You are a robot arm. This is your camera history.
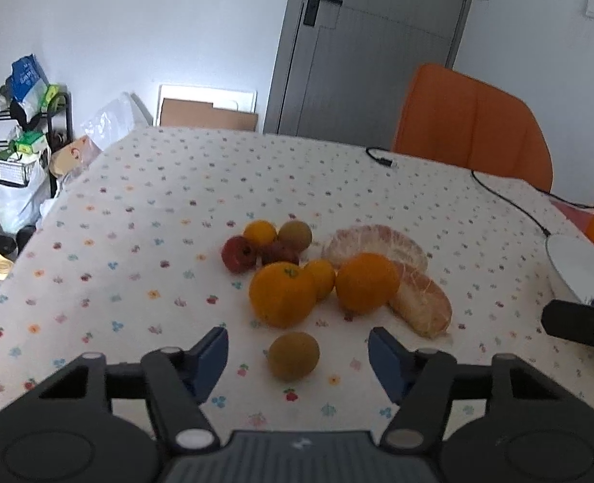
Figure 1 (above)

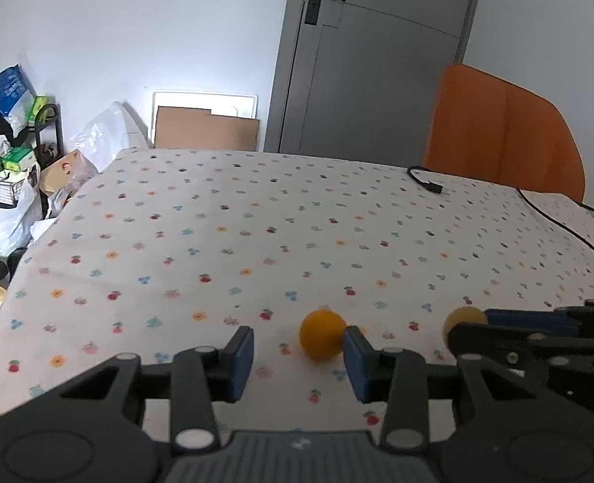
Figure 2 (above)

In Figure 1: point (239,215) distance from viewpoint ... 30.5 centimeters
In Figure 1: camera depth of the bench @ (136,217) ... 27.6 centimeters
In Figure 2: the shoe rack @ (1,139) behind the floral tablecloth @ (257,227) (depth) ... 88.4 centimeters
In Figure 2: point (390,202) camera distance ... 34.3 centimeters
